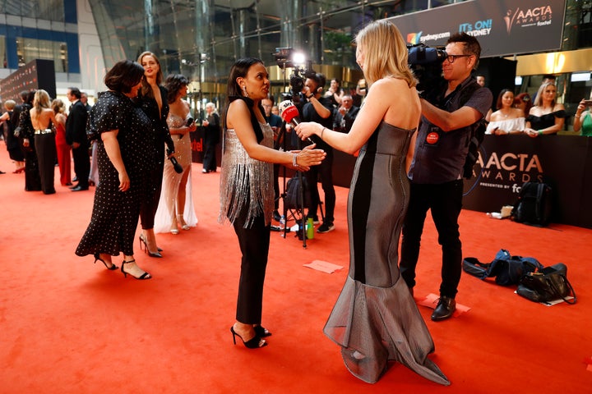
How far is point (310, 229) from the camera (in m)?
4.629
